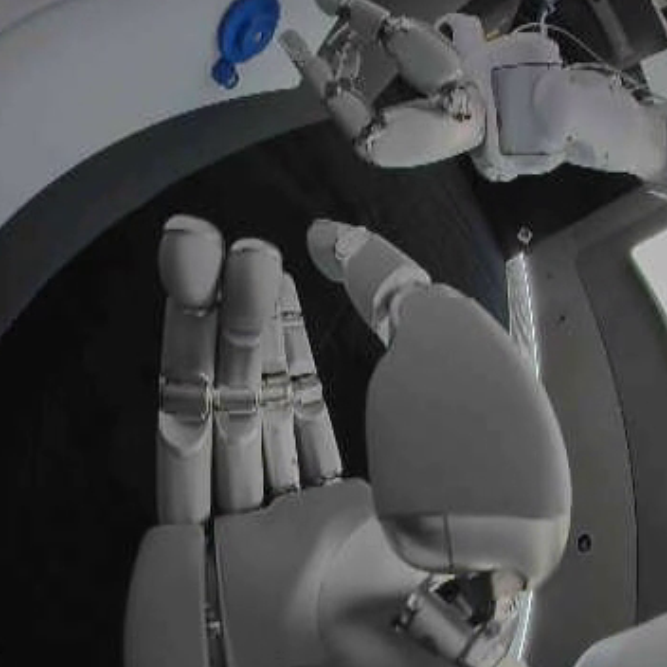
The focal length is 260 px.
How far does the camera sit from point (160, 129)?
0.176m

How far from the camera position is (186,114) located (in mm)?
192

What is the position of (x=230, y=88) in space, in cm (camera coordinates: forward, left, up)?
(18.0, 9.5, 17.8)

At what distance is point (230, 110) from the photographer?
0.799ft

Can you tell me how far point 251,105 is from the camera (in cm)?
26.7

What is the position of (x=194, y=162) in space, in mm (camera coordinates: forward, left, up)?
(263, 173, 170)

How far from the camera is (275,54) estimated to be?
214 millimetres

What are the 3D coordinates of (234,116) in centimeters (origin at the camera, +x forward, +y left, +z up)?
(25.9, 12.4, 21.4)

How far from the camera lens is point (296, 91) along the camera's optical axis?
0.323 metres

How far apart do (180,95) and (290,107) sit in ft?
0.777

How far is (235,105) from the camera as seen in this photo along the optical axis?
0.800 feet

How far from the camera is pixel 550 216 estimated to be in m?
2.266

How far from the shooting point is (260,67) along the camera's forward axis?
0.215 meters
